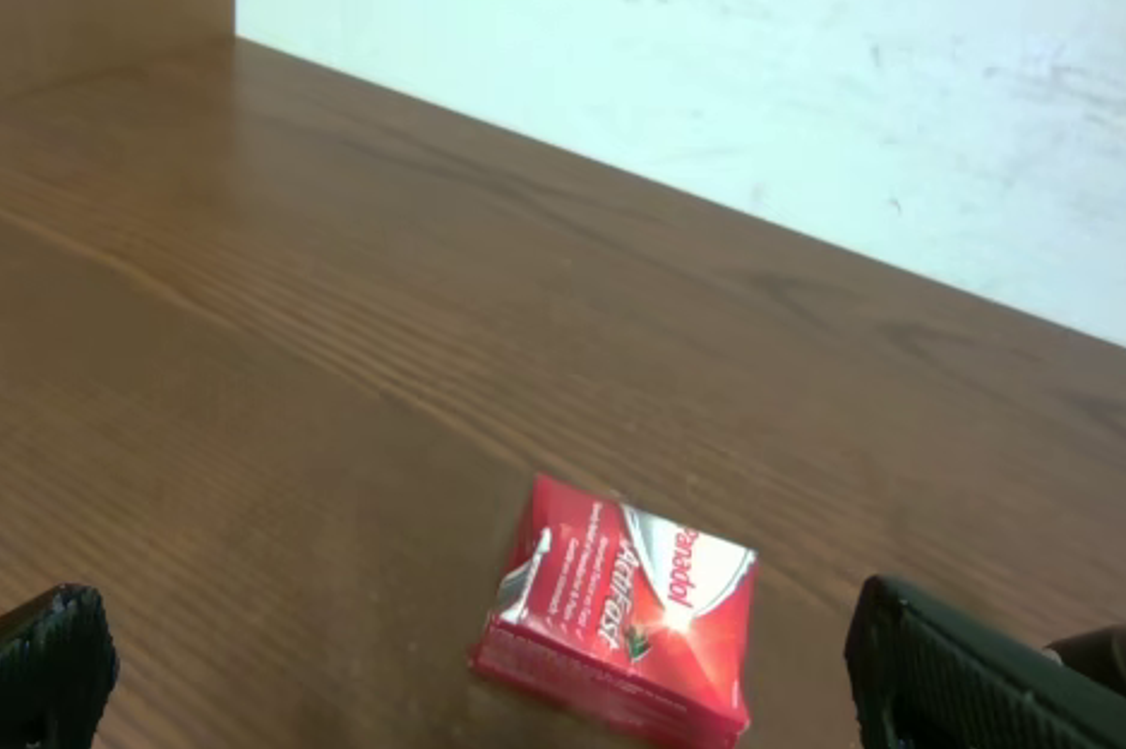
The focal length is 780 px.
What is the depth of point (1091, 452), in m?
0.418
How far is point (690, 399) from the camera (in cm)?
40.1
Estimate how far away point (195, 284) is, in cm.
41.2
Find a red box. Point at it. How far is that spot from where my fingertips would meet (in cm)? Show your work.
Where the fingertips would meet: at (455, 622), depth: about 9.5 cm
Red box: at (618, 620), depth: about 24.8 cm
Ahead = object depth - fingertip depth = 24.8 - 9.5 = 15.3 cm
Right of the fingertips: about 5.0 cm
Down from the fingertips: about 5.3 cm
Total distance = sqrt(ahead^2 + right^2 + down^2) = sqrt(15.3^2 + 5.0^2 + 5.3^2) = 16.9 cm
